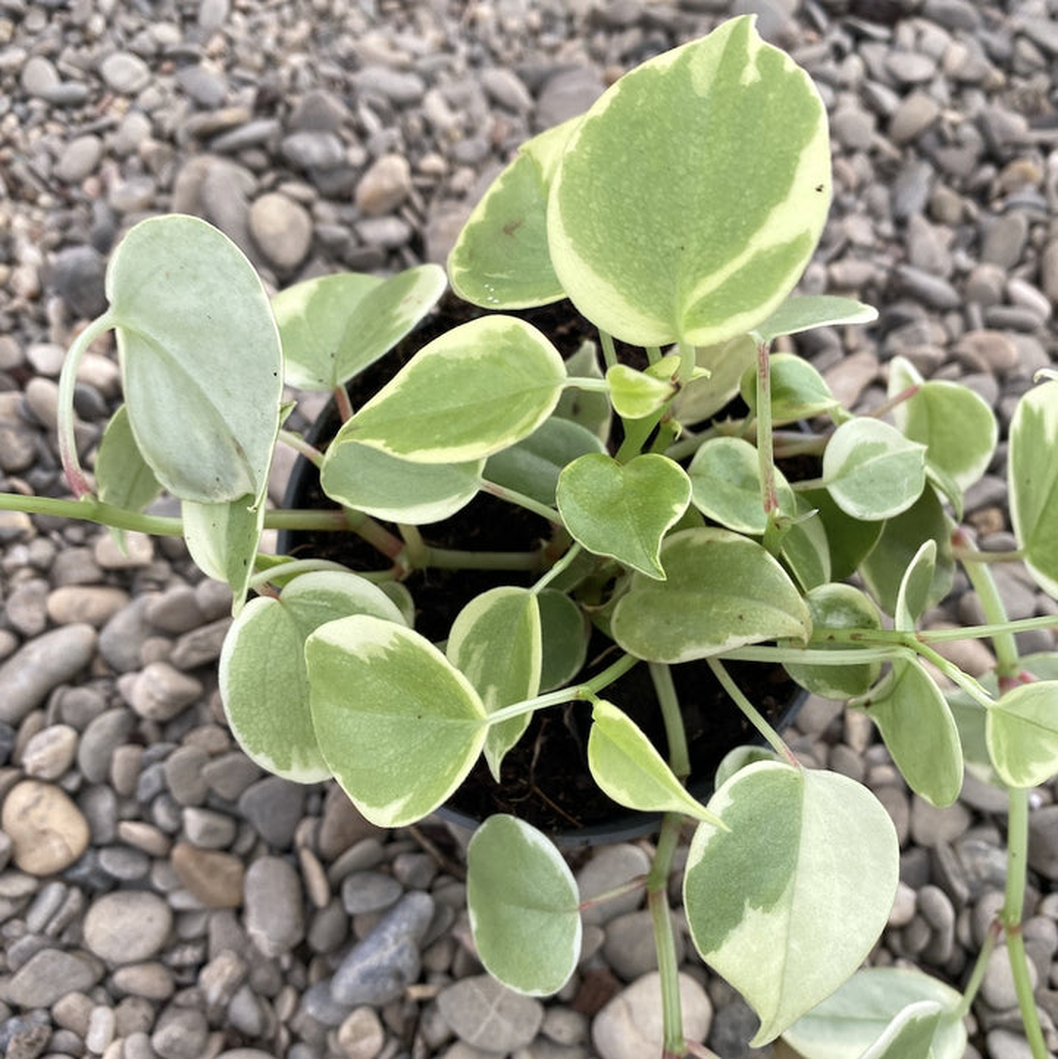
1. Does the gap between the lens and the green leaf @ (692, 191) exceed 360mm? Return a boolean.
false
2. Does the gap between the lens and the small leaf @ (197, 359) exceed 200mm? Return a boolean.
true
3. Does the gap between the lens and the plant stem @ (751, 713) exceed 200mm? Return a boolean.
true
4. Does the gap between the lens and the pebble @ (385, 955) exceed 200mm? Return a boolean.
true
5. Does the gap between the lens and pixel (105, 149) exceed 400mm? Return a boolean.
true
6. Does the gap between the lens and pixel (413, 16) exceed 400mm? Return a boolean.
true
